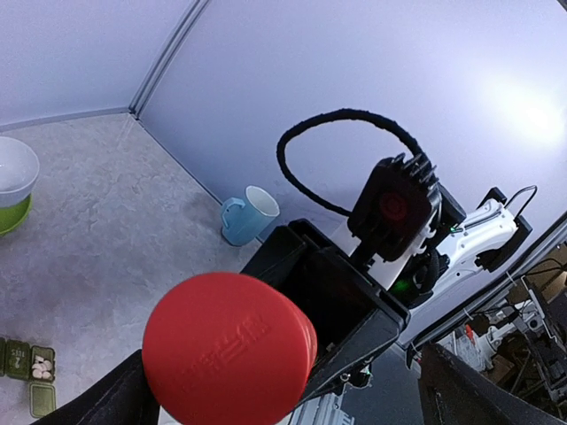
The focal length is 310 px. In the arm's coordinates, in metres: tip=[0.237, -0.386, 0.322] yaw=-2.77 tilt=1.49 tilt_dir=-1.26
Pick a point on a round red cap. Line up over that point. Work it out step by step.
Round red cap: at (229, 348)
Where the gripper would land: below the picture
Error right in the picture: about -0.024 m
Error up in the picture: about -0.004 m
Picture right, in the arm's axes = (cos(yaw), sin(yaw)) = (cos(-2.77), sin(-2.77)) = (-0.932, -0.363)
Picture up, in the arm's axes = (-sin(yaw), cos(yaw)) = (0.363, -0.932)
Move = error right * picture right + error up * picture up = -0.024 * (-0.932, -0.363) + (-0.004) * (0.363, -0.932) = (0.021, 0.012) m
Target = tip + move = (0.237, -0.386) + (0.021, 0.012) = (0.258, -0.374) m
Distance to move = sqrt(0.021^2 + 0.012^2) = 0.024 m
Lined up before moving (within 0.02 m)? 0.024 >= 0.02, so no
